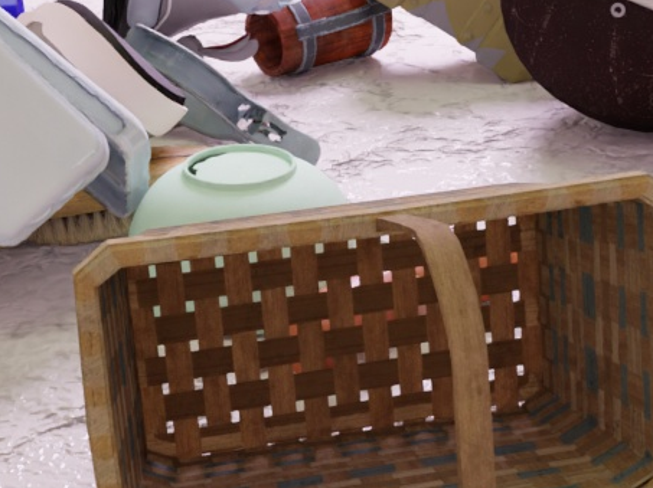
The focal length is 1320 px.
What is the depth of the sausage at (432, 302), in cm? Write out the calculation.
Endpoints: (292, 250), (521, 322)
True span ≈ 13.1 cm
Span in pixels = √((521 - 292)² + (322 - 250)²) = 240 px
Depth = focal length × true span / span in pixels = 1320 × 13.1 / 240 = 72.0 cm
